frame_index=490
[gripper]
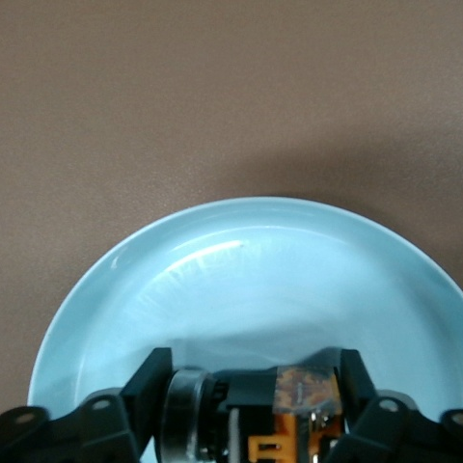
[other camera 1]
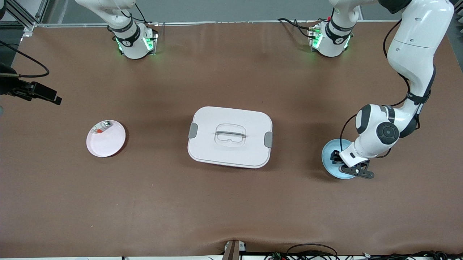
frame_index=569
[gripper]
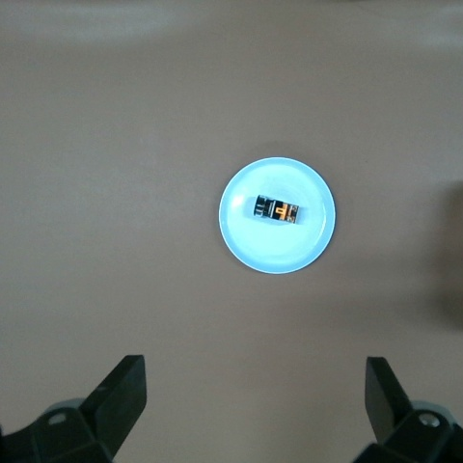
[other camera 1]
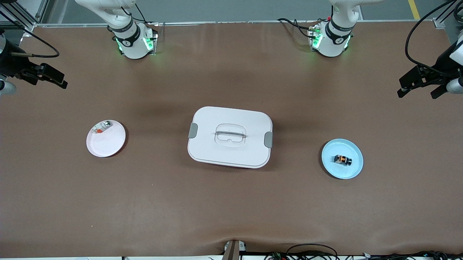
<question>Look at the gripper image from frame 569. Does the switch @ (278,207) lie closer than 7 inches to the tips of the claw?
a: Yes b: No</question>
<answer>b</answer>
